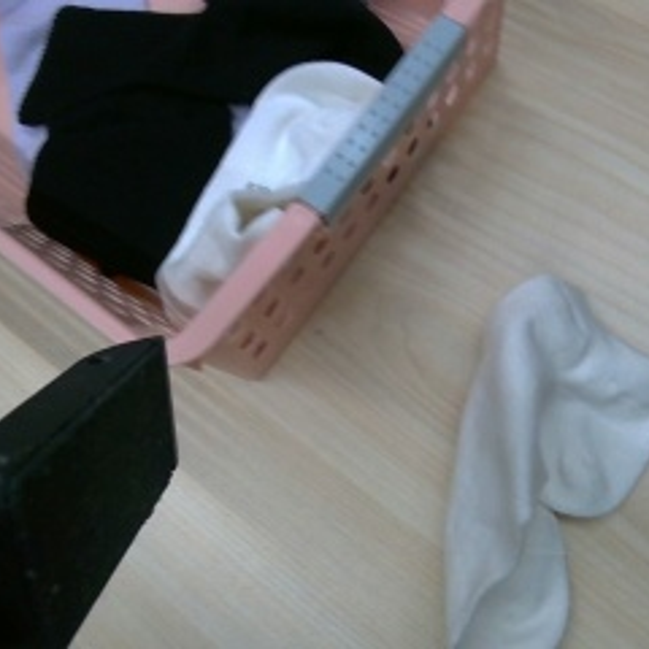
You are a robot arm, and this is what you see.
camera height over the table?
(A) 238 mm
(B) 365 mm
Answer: (A)
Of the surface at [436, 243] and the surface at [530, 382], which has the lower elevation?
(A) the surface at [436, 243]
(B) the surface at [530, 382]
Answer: (A)
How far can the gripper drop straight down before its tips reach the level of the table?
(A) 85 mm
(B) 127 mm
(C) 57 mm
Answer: (B)
